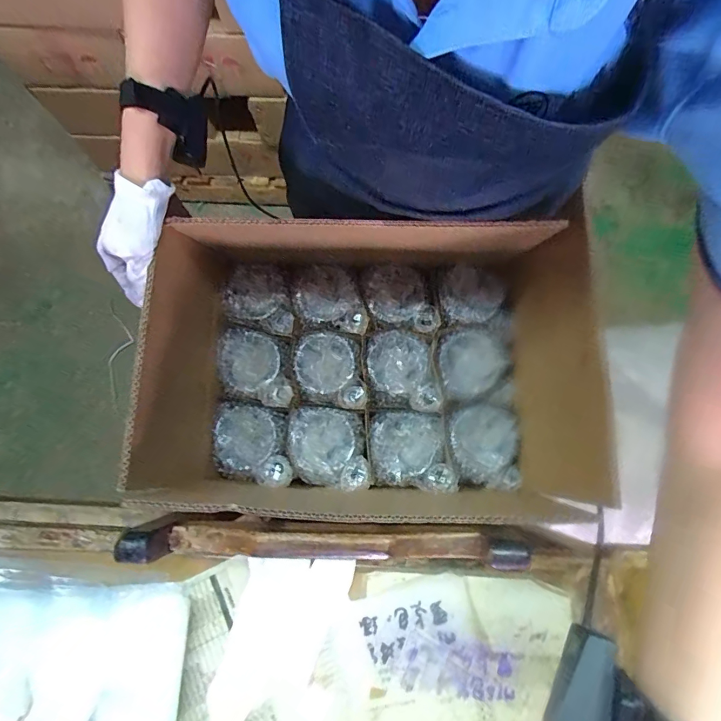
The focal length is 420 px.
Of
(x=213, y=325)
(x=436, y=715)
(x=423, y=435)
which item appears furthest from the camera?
(x=213, y=325)

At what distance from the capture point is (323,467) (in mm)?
600

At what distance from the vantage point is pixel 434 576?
45.0 cm

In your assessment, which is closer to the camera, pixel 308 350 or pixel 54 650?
pixel 54 650

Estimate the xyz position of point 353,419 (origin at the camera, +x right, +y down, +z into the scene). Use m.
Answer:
(-0.011, 0.086, 0.619)

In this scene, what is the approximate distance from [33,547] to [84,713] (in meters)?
0.18

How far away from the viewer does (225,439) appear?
62.1 cm

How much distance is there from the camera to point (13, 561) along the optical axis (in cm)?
46.5

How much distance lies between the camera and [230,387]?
2.120ft

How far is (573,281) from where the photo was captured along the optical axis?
49.9 cm

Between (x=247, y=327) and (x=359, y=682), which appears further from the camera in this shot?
(x=247, y=327)

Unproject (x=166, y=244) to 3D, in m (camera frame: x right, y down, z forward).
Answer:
(-0.223, -0.133, 0.484)

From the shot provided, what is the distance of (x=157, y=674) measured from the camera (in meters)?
0.42

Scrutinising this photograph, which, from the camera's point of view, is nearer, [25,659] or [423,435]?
[25,659]

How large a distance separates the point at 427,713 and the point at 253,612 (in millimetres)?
200

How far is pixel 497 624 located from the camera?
0.44 m

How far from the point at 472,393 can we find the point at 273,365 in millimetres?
303

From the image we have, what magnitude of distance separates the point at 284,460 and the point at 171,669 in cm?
25.5

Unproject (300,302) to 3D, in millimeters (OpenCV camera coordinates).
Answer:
(-95, -92, 661)

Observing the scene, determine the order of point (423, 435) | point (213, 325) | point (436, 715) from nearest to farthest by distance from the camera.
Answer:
point (436, 715) < point (423, 435) < point (213, 325)

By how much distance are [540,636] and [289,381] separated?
1.451 ft

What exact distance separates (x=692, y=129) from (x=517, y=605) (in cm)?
43.8

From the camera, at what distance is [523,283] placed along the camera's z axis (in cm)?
60.4
